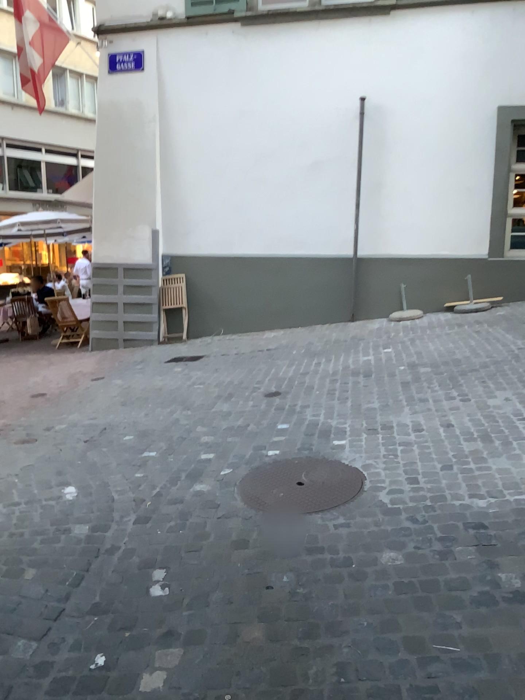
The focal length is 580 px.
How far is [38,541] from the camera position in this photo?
2.70 metres

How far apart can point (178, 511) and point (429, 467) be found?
54.2 inches

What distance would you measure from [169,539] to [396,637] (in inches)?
46.3

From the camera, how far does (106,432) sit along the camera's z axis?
4398 mm

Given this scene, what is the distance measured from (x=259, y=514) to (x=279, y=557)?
17.0 inches

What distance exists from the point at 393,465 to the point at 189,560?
4.38ft

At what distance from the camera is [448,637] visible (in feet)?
6.30

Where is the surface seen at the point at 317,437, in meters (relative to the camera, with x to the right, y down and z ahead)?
(0.37, 0.63, 3.87)

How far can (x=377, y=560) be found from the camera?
7.83 ft

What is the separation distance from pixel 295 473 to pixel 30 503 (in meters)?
1.45

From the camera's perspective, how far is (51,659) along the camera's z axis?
200 cm

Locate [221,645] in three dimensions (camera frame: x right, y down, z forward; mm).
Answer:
(-136, 1033, 1986)

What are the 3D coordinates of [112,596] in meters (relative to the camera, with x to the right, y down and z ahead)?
(-0.59, 1.01, 2.31)

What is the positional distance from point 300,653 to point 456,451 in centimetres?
181

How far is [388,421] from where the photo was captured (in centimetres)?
399

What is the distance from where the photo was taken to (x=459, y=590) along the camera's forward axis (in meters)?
2.15

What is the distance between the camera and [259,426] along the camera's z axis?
4.22 metres

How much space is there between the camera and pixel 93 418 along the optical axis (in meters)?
4.81
